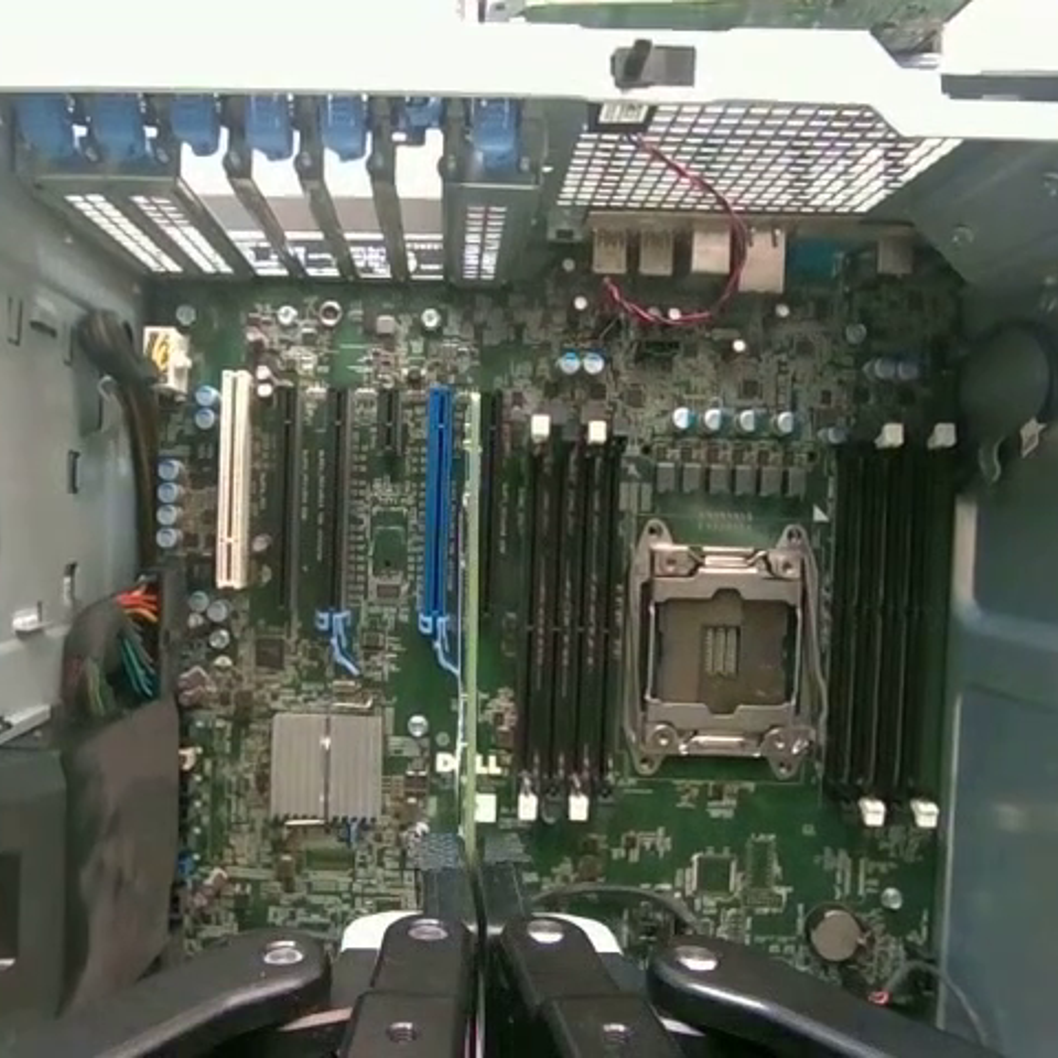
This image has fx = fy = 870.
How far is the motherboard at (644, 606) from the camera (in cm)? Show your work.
Actual span ≈ 30.4 cm
Edge pixels: (186, 592), (940, 616)
Span in pixels = √((940 - 186)² + (616 - 592)²) = 754 px
Depth = focal length · actual span / span in pixels = 870 · 30.4 / 754 = 35.1 cm
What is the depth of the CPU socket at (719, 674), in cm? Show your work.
Actual span ≈ 8.3 cm
Edge pixels: (719, 547), (719, 754)
Span in pixels = 754 - 547 = 207 px
Depth = focal length · actual span / span in pixels = 870 · 8.3 / 207 = 34.9 cm
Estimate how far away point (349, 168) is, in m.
0.244
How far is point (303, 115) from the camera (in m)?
0.235
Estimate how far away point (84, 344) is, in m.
0.292
